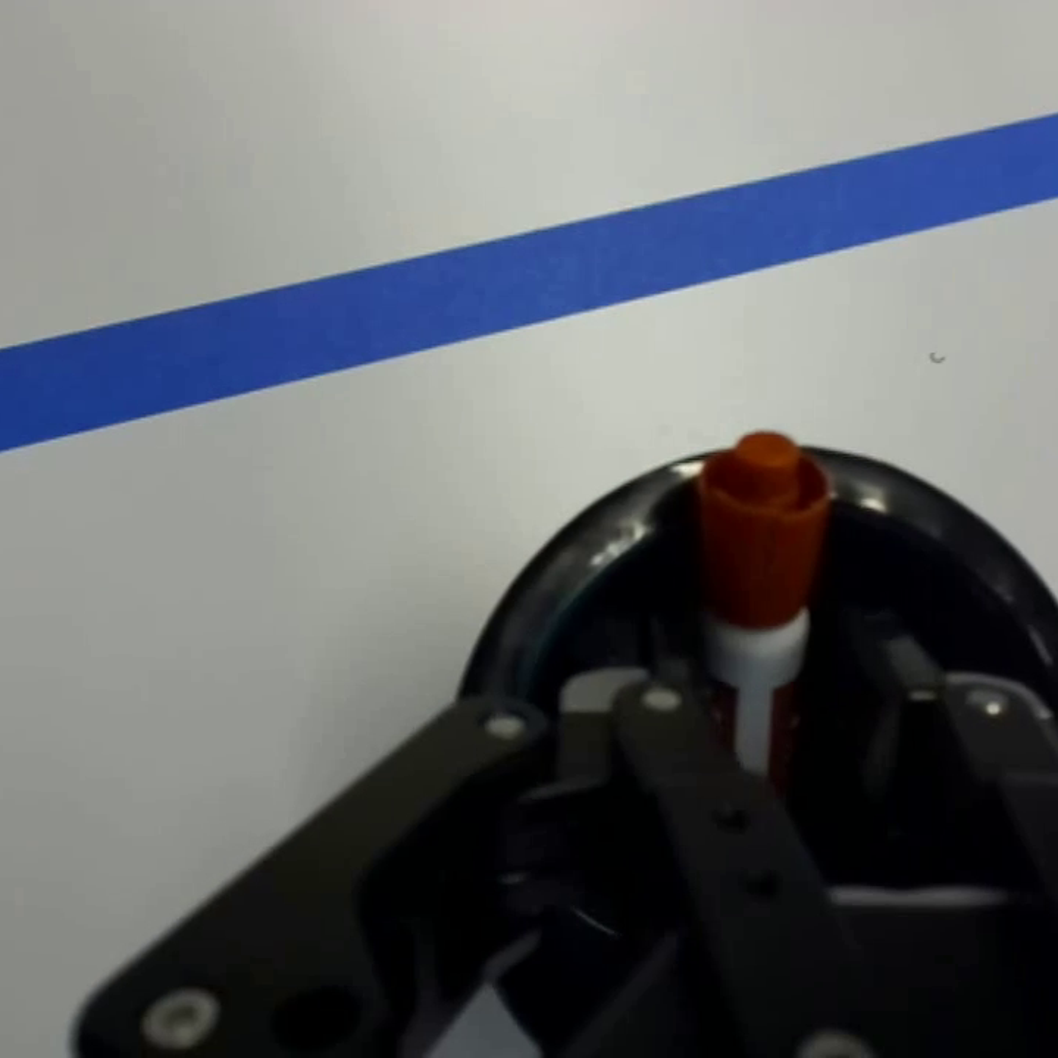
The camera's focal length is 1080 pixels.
To grasp the orange-red cap, what opening width is needed? About 0.7 inches.
How long is the orange-red cap? About 1.1 inches.
How much distance separates the camera from the orange-red cap? About 5.6 inches.
